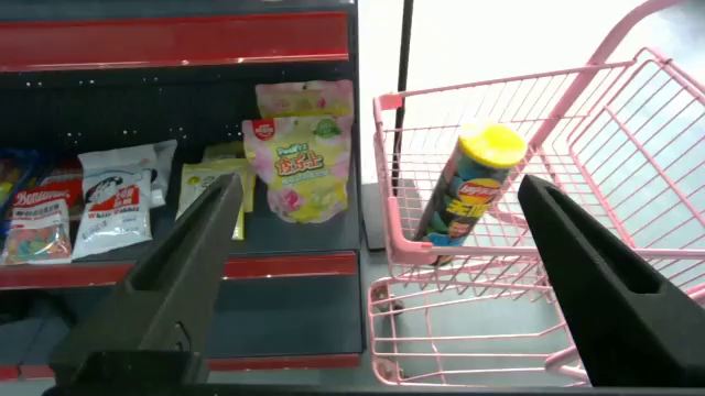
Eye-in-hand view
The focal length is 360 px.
**Question:** Find a yellow-lidded chip can. Give the pixel, then the depth in m.
**Answer:** (474, 187), 0.381 meters

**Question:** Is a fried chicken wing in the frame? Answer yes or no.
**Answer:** no

